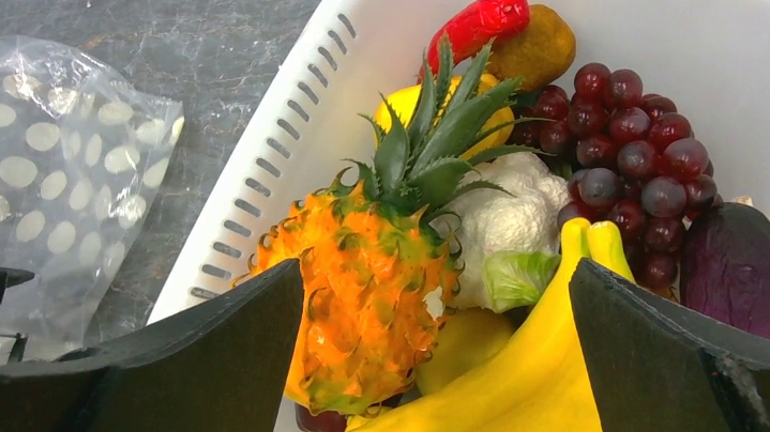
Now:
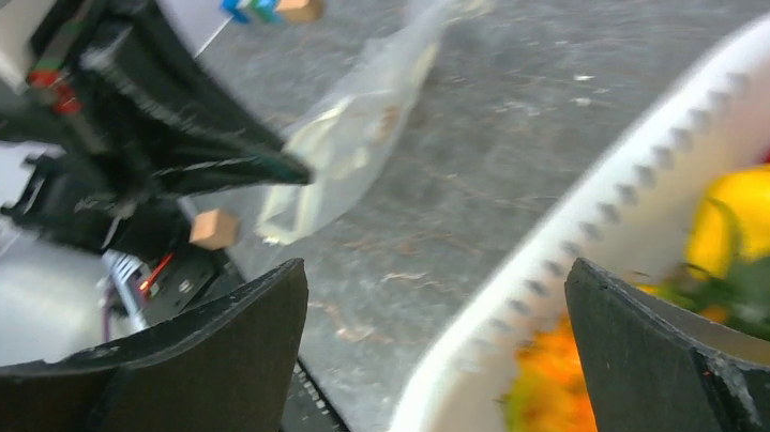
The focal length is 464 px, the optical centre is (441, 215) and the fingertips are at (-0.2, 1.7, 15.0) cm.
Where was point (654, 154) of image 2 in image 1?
[301, 89]
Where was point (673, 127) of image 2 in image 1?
[307, 63]
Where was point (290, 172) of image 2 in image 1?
out of view
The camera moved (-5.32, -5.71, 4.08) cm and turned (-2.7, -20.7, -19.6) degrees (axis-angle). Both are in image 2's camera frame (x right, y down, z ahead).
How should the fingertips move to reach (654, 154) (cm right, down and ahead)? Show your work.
Same point in image 1: (301, 89)
Lens distortion: small
Without the rotation = (301, 89) rotated by (2.7, 20.7, 19.6) degrees = (522, 58)
Shift in x = 522 - 654 = -132 px
Pixels from centre = 522 - 441 = 81 px
Depth = (focal length · move right - pixels from centre · move ahead) / shift = (464 · (-5.32) - 81 · 4.08) / (-132) = (-2468.48 - 330.48) / (-132) = -2798.96 / (-132) = 21.2 cm
Right of the camera = (x - centre x) · depth / focal length = (654 - 441) · 21.2 / 464 = 9.7 cm
Down from the camera = (y - centre y) · depth / focal length = (154 - 215) · 21.2 / 464 = -2.8 cm
Offset = (right, down, depth) - fingertips = (9.7, -2.8, 21.2) - (-0.2, 1.7, 15.0) = (9.9, -4.5, 6.2) cm
Between the fingers? no
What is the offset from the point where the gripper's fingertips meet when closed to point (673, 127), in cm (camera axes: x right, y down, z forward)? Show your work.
Same point in image 1: (307, 63)
Lens distortion: small
Without the rotation = (307, 63) rotated by (2.7, 20.7, 19.6) degrees = (536, 34)
Shift in x = 536 - 673 = -137 px
Pixels from centre = 536 - 441 = 95 px
Depth = (focal length · move right - pixels from centre · move ahead) / shift = (464 · (-5.32) - 95 · 4.08) / (-137) = (-2468.48 - 387.6) / (-137) = -2856.08 / (-137) = 20.8 cm
Right of the camera = (x - centre x) · depth / focal length = (673 - 441) · 20.8 / 464 = 10.4 cm
Down from the camera = (y - centre y) · depth / focal length = (127 - 215) · 20.8 / 464 = -3.9 cm
Offset = (right, down, depth) - fingertips = (10.4, -3.9, 20.8) - (-0.2, 1.7, 15.0) = (10.6, -5.6, 5.8) cm
Between the fingers? no
